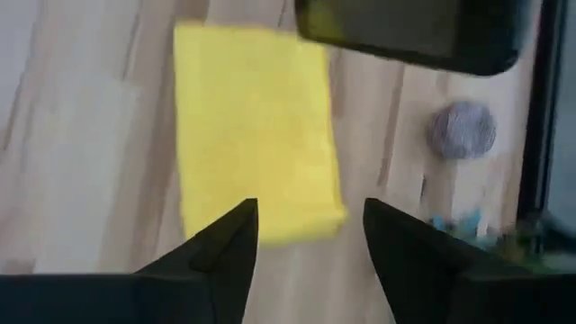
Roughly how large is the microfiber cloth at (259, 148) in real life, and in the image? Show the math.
True size ≈ 20.6 cm
Opposite edges: (252, 28), (265, 242)
Size in pixels = sqrt((265 - 252)^2 + (242 - 28)^2) = 214 px
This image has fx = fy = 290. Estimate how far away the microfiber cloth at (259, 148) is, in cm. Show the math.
Distance = focal length * true size / size in pixels = 290 * 20.6 / 214 = 27.9 cm
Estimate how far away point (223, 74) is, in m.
0.269
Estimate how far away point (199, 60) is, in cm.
26.4
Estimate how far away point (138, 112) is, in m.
0.255
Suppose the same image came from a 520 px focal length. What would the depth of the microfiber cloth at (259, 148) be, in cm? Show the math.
Distance = focal length * true size / size in pixels = 520 * 20.6 / 214 = 50.1 cm
